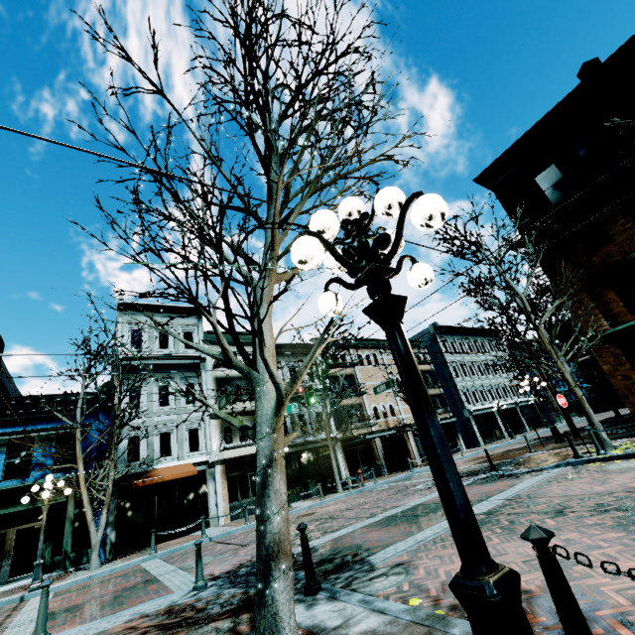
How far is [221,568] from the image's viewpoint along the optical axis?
27.0 feet

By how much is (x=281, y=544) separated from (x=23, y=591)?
1586 cm

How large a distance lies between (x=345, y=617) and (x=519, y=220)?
18.0m

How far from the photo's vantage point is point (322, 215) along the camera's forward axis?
2.47 metres

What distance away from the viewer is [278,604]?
8.68 ft

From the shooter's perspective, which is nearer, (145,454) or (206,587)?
(206,587)

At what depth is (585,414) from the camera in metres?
10.9

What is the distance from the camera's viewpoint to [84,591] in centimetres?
948

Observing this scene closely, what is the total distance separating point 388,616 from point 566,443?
17780mm

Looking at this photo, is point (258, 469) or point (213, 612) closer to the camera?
point (258, 469)

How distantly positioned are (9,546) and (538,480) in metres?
21.6

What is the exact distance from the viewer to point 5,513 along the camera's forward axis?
47.9ft

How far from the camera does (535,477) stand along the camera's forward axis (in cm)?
981

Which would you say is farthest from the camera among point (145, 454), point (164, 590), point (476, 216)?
point (145, 454)

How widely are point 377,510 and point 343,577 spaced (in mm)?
6332

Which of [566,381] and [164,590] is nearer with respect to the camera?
[164,590]

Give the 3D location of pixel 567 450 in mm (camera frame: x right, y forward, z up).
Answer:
(10272, 13070, -5494)

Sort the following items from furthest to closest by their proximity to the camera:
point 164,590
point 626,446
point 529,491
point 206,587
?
point 626,446, point 529,491, point 164,590, point 206,587

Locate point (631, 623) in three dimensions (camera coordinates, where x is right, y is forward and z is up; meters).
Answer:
(2.63, 2.66, -2.57)

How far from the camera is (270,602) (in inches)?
105

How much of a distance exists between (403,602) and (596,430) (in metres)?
9.96

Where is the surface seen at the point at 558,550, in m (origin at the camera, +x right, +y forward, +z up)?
(3.33, 4.39, -3.22)

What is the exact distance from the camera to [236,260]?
3.71 metres
